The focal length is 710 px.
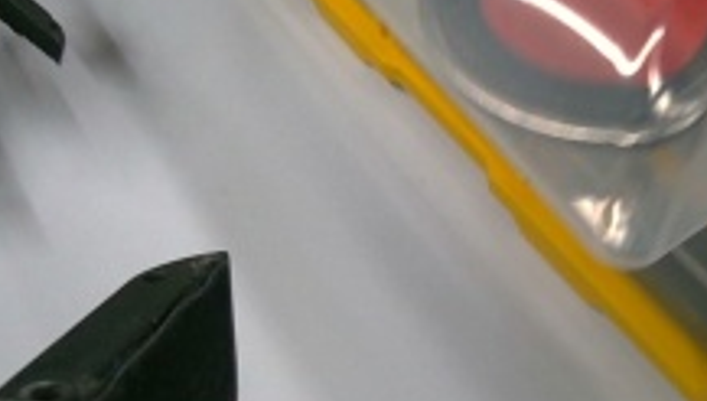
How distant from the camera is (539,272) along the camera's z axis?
32.8 centimetres

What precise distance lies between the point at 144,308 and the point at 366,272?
0.861 feet

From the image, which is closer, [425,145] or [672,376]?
[672,376]

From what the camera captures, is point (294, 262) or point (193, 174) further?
point (193, 174)

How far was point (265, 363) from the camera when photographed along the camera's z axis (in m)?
0.33

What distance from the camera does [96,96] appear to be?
1.425 ft

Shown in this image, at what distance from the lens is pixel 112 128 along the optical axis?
0.42 metres

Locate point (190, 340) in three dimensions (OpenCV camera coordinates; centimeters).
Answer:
(-1.9, 1.7, 8.6)

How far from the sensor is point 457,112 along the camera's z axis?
13.95 inches

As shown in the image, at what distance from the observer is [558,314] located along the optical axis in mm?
315

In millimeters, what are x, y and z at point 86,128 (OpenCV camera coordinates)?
(-148, -40, 422)

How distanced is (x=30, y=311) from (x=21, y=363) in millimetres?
27

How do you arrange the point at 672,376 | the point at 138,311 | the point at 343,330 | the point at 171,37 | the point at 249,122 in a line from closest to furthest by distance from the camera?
the point at 138,311
the point at 672,376
the point at 343,330
the point at 249,122
the point at 171,37

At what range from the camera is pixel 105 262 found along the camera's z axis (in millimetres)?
372

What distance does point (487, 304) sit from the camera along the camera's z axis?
324mm

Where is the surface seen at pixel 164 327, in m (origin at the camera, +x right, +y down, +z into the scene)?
(-0.020, 0.014, 0.080)

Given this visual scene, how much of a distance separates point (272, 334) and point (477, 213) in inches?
4.52

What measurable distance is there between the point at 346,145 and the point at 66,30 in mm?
205

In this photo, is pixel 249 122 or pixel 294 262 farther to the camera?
pixel 249 122

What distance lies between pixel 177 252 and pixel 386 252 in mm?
105

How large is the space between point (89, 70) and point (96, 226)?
112 mm

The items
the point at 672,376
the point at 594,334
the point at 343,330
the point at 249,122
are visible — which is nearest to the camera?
the point at 672,376

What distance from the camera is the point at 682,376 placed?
26.9 centimetres
